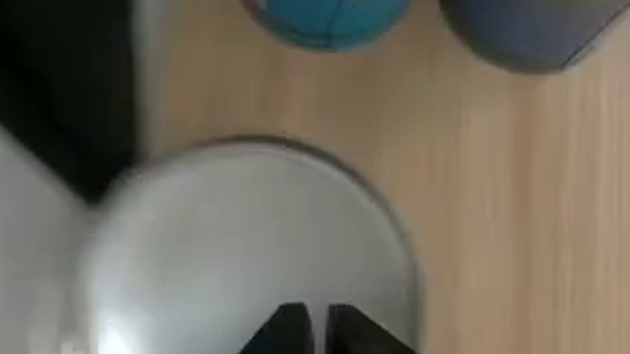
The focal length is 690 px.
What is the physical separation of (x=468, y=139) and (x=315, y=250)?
0.421ft

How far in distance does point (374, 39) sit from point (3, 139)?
15.3 cm

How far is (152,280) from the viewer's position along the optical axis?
0.134 m

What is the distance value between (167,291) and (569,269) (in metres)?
0.161

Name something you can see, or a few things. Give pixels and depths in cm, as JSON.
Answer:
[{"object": "silver-topped can", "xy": [225, 250], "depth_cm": 13.8}, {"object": "shelf", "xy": [549, 271], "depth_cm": 24.3}]

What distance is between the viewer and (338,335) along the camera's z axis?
0.093 meters

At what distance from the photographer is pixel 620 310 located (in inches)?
9.55

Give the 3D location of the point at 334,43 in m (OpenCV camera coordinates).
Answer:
(0.006, -0.047, 0.252)

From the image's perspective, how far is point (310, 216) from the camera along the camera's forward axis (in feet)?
0.465

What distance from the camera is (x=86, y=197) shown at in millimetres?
149

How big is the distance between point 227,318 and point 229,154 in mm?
34

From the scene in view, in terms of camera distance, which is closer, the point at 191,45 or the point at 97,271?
the point at 97,271

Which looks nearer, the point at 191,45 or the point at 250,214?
the point at 250,214

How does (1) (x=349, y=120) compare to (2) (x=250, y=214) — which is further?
(1) (x=349, y=120)

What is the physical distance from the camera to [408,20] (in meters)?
0.264

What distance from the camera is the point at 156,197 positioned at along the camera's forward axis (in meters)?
0.137

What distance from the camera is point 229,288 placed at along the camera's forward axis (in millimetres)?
136

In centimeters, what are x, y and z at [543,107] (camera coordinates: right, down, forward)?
(8.2, -2.5, 26.1)
